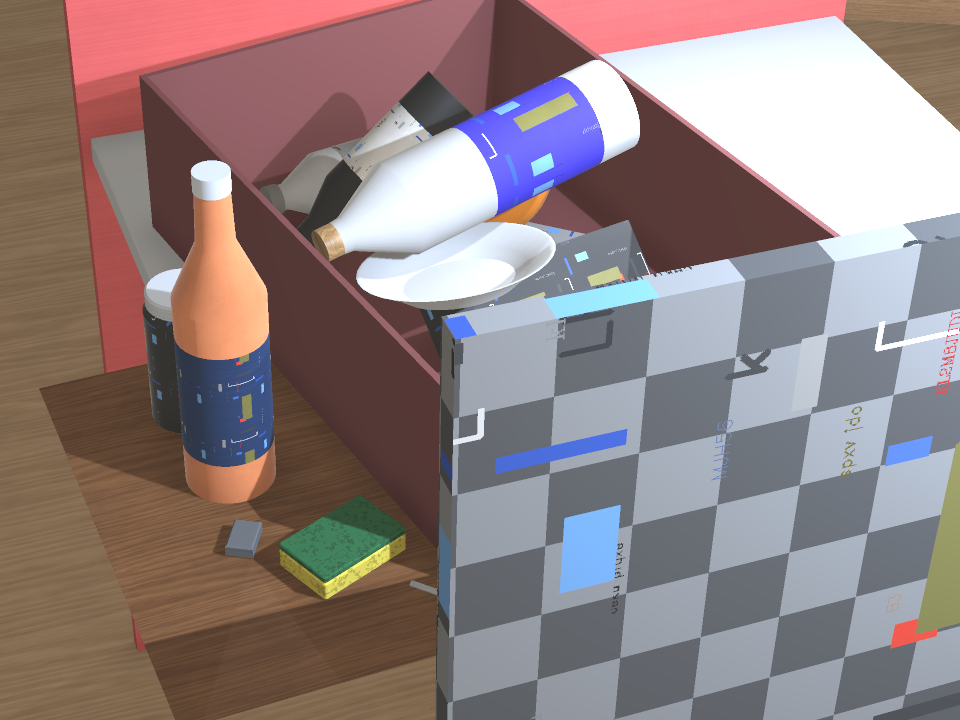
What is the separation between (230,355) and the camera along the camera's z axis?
1599 millimetres

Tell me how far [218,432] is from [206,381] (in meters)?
0.052

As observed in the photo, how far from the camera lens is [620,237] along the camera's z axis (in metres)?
1.859

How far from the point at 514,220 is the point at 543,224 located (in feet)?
0.341

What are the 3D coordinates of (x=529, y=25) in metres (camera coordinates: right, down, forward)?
(0.050, -0.337, 2.048)

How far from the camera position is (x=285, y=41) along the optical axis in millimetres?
1976

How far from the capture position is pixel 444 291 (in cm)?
175.1

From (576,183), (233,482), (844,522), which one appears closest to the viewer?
(844,522)

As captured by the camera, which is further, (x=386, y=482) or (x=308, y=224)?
(x=308, y=224)

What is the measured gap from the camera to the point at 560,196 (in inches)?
81.55

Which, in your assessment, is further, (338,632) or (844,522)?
(338,632)

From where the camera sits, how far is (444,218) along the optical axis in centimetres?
176.4

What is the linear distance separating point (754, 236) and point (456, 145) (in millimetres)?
282

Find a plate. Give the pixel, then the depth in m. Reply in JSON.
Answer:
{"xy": [459, 267], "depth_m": 1.796}

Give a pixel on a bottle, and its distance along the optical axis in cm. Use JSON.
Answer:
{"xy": [486, 165], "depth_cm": 177.2}

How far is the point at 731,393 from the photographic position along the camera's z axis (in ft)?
3.523

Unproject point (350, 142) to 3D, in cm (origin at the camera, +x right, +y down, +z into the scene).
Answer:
(-12.9, -21.6, 201.9)

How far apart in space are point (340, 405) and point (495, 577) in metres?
0.660

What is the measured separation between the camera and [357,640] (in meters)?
1.568
